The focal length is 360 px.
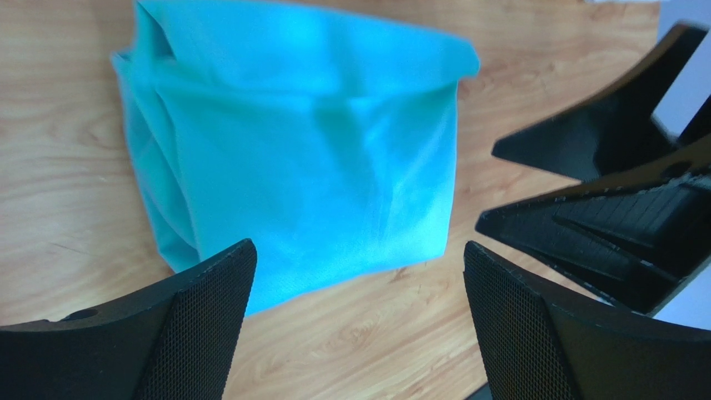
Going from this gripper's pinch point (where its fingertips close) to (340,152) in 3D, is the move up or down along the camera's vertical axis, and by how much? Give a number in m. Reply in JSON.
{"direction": "up", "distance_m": 0.054}

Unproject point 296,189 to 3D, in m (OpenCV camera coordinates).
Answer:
(-0.041, -0.009, 0.234)

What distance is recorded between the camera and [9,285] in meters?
0.193

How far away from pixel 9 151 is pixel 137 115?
0.062 meters

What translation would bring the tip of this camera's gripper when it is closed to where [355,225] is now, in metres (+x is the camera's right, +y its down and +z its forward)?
(-0.003, -0.003, 0.114)

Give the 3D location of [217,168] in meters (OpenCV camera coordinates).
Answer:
(-0.083, -0.020, 0.209)

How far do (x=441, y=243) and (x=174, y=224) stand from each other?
0.210 m

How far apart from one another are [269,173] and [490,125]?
0.814 feet

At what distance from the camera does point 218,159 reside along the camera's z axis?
0.209 metres

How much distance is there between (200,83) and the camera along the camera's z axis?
0.664 ft

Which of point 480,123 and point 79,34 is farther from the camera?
point 480,123

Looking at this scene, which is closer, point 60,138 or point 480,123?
point 60,138

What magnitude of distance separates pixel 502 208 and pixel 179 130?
0.175 meters

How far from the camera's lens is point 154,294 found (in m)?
0.089

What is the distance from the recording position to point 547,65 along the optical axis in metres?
0.403

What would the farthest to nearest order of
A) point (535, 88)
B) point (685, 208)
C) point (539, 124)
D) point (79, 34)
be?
point (535, 88)
point (539, 124)
point (79, 34)
point (685, 208)

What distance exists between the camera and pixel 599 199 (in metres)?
0.148

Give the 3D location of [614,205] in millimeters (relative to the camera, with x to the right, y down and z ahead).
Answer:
(104, 1, 146)

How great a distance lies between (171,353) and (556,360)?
0.087 m

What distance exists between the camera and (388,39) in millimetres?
245

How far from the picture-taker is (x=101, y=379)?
61 millimetres

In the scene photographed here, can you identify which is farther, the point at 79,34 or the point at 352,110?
the point at 352,110

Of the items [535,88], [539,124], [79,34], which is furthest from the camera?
[535,88]

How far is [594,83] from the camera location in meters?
0.460

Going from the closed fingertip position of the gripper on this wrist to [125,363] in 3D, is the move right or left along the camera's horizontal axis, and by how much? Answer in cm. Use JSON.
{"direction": "left", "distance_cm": 4.3}

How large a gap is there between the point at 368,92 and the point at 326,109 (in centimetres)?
3.3

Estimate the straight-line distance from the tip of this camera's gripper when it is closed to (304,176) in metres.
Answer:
0.101
